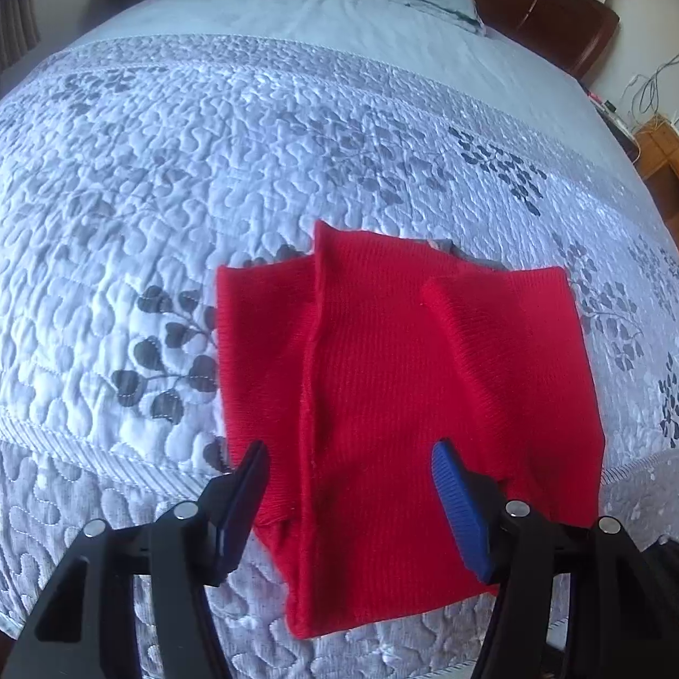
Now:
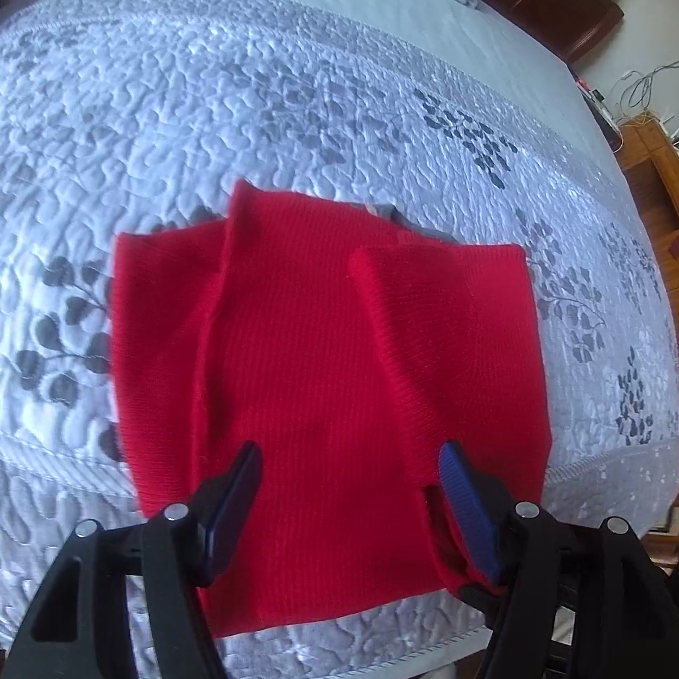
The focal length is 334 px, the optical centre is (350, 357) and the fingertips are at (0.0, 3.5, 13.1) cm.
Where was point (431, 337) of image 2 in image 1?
[498, 353]
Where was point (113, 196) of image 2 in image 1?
[200, 234]
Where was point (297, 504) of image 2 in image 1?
[391, 505]
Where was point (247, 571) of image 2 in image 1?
[346, 570]
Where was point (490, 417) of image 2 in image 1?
[551, 421]
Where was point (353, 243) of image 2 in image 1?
[422, 274]
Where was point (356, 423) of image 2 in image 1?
[439, 431]
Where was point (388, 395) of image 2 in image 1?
[468, 404]
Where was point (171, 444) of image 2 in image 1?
[280, 453]
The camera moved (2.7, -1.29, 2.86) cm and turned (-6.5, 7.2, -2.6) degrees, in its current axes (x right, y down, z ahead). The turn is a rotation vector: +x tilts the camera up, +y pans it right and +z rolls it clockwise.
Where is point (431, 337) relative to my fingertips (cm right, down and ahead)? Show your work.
In image 1: (498, 353)
Lens distortion: too large to triangulate
Estimated depth ≈ 20.7 cm
Right of the camera ≈ 5.2 cm
Down from the camera ≈ -1.3 cm
Offset = (right, down, depth) - fingertips = (5.2, -1.3, 20.7) - (0.0, 3.5, 13.1) = (5.2, -4.8, 7.6) cm
Would the fingertips close on that exact spot? no
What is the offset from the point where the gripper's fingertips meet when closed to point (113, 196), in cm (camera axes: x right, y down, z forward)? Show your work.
In image 1: (200, 234)
Lens distortion: too large to triangulate
Estimated depth ≈ 16.6 cm
Right of the camera ≈ -16.2 cm
Down from the camera ≈ -11.0 cm
Offset = (right, down, depth) - fingertips = (-16.2, -11.0, 16.6) - (0.0, 3.5, 13.1) = (-16.2, -14.5, 3.5) cm
Would the fingertips close on that exact spot? no
